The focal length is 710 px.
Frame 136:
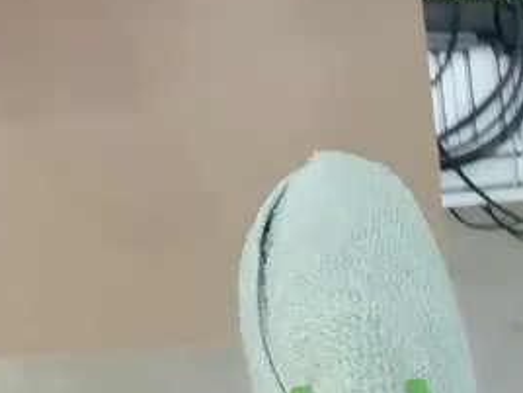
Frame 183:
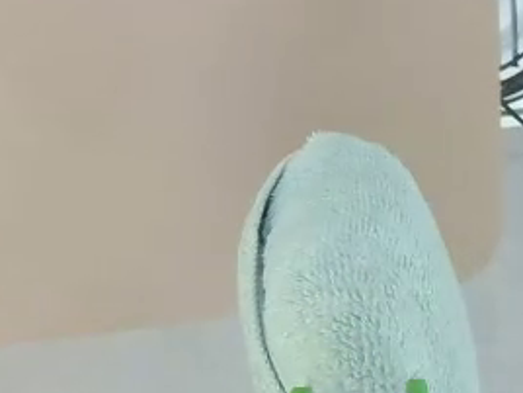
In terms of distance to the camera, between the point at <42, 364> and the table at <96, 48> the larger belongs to the point at <42, 364>.
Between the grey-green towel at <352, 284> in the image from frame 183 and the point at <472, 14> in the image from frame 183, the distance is 363 mm.
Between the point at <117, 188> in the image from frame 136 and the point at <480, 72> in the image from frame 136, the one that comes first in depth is the point at <117, 188> in the image from frame 136.
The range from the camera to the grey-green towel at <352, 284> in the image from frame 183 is 163 mm.
